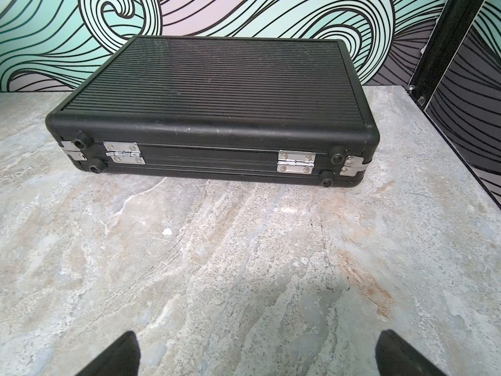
Query: What does the black hard case measure lengthwise?
Result: around 11.4 inches
Query: Estimate how far from the lens the black hard case is.
Result: around 8.9 inches
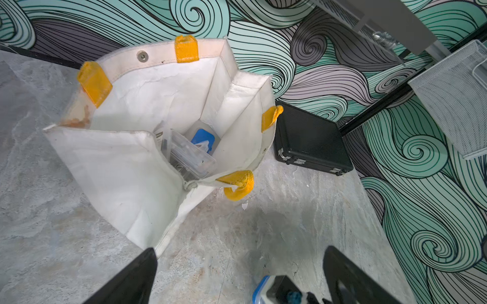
Query: Estimate how far from the lens the canvas bag is.
Result: around 12.3 inches
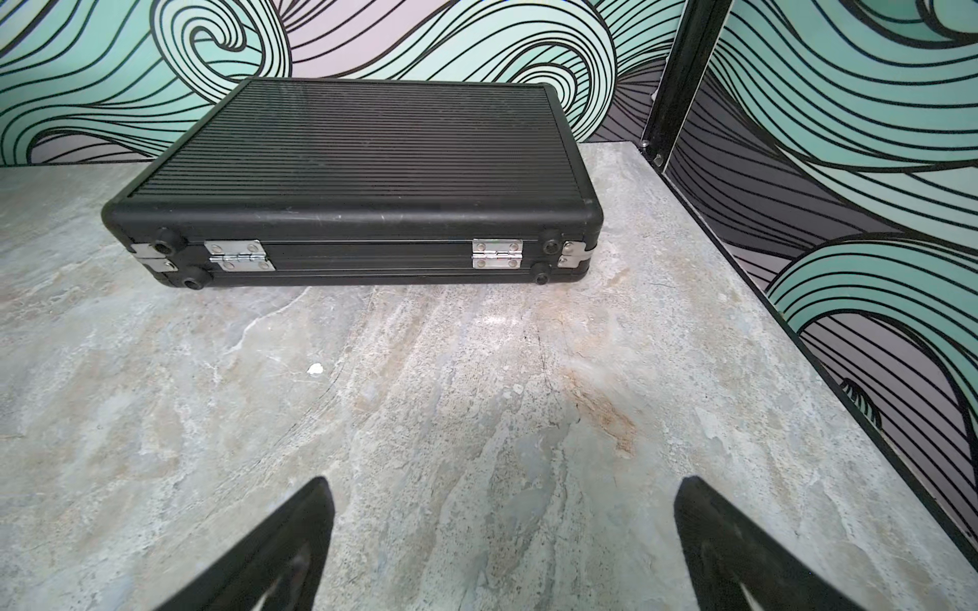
Query: Estimate how far from the lens the black hard case is.
Result: around 8.9 inches
